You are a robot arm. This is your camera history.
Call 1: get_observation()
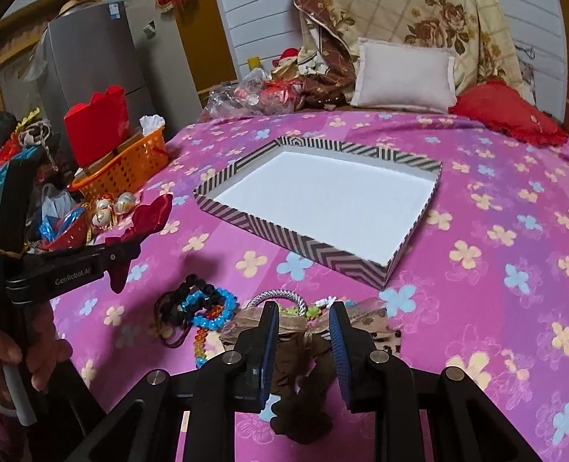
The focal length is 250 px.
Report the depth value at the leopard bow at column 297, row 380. Roughly 15.3 cm
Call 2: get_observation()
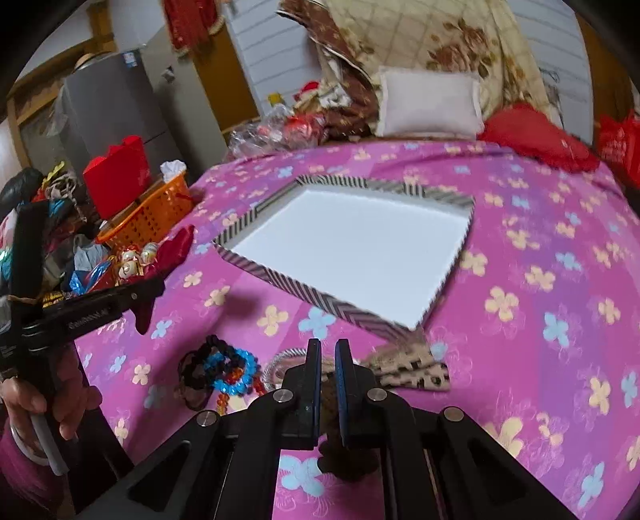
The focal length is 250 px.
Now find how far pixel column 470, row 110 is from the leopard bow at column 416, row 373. Roughly 92.9 cm
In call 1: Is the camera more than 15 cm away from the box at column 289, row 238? Yes
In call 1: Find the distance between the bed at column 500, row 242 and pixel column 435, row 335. Roughly 15.9 cm
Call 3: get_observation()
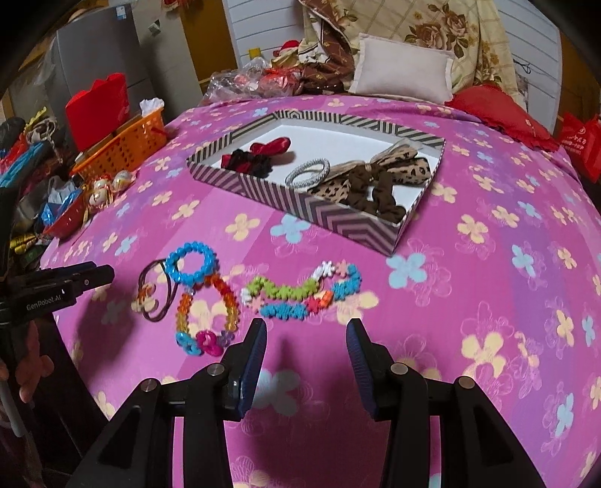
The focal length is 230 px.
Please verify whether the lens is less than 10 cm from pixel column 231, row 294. No
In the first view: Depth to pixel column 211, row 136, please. Roughly 77.8 cm
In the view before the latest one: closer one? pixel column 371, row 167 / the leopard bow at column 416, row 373 The leopard bow at column 416, row 373
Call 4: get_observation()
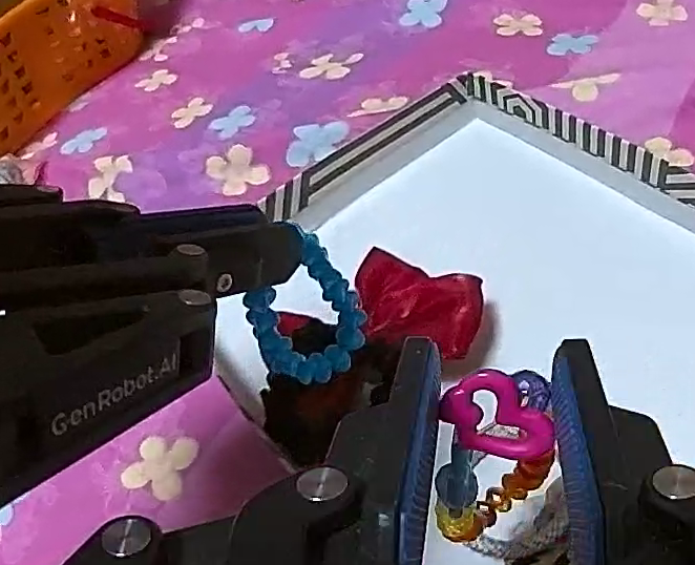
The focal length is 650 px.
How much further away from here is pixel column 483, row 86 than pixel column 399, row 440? Roughly 28.2 cm
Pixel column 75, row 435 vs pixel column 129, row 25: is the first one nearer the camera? Yes
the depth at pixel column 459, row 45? Roughly 47.4 cm
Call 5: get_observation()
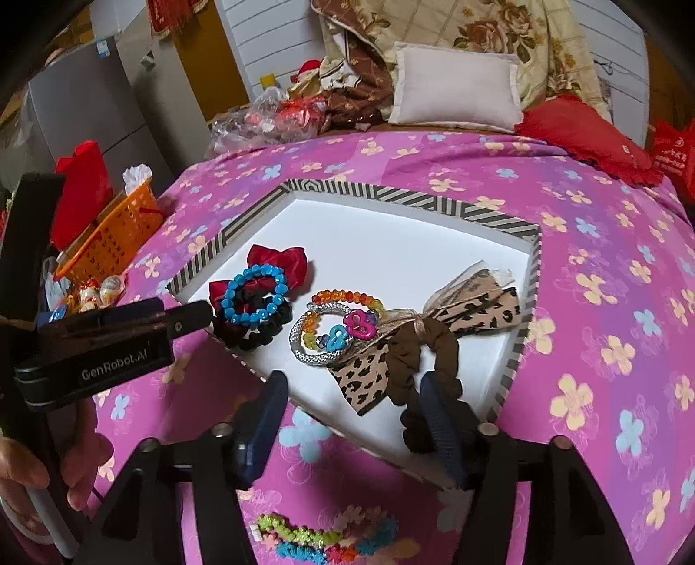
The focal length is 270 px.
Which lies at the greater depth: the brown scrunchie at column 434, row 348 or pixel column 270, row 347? Pixel column 270, row 347
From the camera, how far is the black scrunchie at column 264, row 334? Roughly 21.6 cm
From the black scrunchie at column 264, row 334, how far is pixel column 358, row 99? Roughly 78.4 cm
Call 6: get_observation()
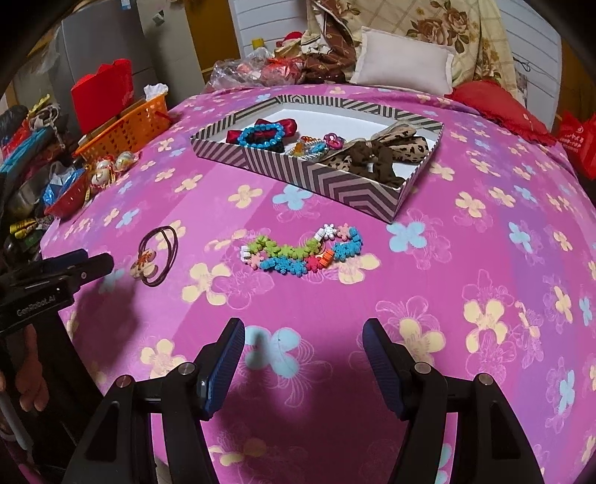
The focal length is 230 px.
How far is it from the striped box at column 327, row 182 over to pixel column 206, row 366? Roughly 17.3 cm
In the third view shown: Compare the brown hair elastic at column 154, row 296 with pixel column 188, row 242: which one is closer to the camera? The brown hair elastic at column 154, row 296
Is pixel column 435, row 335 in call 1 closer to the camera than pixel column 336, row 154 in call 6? Yes
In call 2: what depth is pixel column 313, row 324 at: Roughly 24.8 cm
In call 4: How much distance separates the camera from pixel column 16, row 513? Roughly 29.8 cm
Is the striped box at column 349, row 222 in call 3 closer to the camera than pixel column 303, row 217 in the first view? Yes
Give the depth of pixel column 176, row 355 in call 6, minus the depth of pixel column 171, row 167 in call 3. -25.6 cm
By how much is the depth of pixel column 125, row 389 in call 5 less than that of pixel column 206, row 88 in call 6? 57.8 cm
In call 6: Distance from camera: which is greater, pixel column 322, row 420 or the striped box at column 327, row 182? The striped box at column 327, row 182
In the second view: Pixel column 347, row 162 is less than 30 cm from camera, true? No
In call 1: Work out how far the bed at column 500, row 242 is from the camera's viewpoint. Roughly 21.7 cm
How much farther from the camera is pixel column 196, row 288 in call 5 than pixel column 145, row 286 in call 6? 10.9 cm
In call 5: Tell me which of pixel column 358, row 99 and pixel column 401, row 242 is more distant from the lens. Pixel column 358, row 99
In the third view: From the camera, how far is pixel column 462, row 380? Roughly 5.9 cm
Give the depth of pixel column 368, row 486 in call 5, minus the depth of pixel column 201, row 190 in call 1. -26.3 cm
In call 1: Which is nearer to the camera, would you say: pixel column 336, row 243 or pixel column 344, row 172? Pixel column 336, row 243
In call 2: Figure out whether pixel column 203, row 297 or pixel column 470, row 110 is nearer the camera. Pixel column 203, row 297
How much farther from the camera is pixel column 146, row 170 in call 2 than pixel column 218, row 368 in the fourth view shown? 19.8 cm
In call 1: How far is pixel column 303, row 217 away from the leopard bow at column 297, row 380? Roughly 21.7 cm
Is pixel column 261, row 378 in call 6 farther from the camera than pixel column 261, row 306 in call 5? No
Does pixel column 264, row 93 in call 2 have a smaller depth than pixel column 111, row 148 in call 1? No
